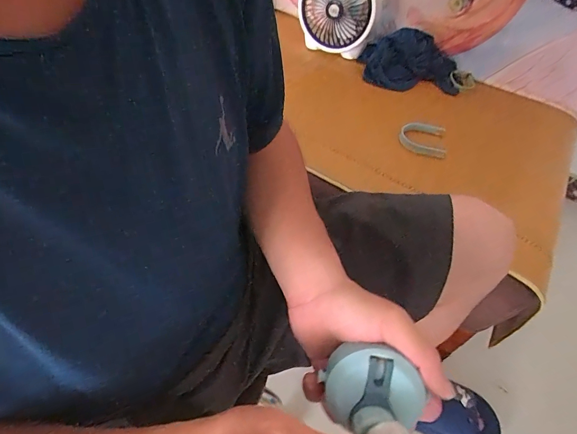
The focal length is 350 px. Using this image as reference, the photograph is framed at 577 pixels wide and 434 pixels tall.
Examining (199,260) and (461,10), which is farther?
(461,10)

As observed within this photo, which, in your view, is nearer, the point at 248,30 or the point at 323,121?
the point at 248,30

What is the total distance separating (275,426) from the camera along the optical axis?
0.230m

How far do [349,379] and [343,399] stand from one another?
0.016m

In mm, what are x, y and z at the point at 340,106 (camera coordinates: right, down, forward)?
(149, -320, 1023)

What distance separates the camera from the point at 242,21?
32.2 centimetres

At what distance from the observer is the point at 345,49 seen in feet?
3.194

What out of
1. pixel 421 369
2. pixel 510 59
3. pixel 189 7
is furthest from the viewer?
pixel 510 59

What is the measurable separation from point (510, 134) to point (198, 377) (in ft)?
3.661

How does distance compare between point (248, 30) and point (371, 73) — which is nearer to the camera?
point (248, 30)

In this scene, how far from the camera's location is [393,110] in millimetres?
947

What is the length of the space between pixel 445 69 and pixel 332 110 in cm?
31.3

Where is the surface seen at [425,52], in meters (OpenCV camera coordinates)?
(0.360, -0.432, 0.931)

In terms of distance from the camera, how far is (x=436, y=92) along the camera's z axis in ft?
2.947

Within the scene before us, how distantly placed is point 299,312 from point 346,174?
774 mm

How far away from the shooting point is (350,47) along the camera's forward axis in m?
0.964

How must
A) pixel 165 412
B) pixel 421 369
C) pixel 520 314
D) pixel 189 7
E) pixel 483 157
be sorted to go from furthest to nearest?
pixel 483 157 > pixel 520 314 > pixel 165 412 > pixel 189 7 > pixel 421 369

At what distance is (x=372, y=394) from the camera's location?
272mm

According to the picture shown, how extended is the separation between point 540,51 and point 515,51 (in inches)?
3.87

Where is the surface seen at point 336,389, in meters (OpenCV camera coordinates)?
(0.037, 0.134, 0.275)

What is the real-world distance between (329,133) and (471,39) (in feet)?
1.407

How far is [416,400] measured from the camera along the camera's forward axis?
26.9 centimetres

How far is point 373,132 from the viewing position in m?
0.987
